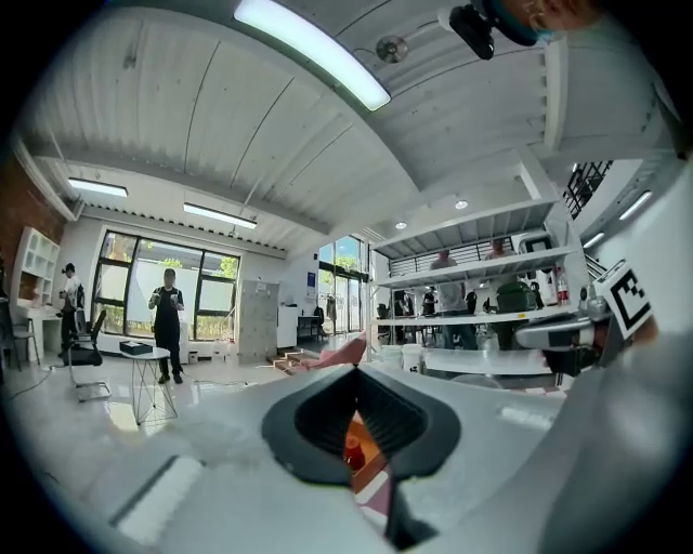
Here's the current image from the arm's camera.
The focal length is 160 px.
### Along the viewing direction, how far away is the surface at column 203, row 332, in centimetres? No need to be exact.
281 cm

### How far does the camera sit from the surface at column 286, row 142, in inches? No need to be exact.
53 in

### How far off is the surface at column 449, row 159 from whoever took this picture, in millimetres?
1492 mm

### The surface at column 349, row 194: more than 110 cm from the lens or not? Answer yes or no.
yes

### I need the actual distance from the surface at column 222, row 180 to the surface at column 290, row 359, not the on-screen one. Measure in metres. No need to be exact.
3.35 m

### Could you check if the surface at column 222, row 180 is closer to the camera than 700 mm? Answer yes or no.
no

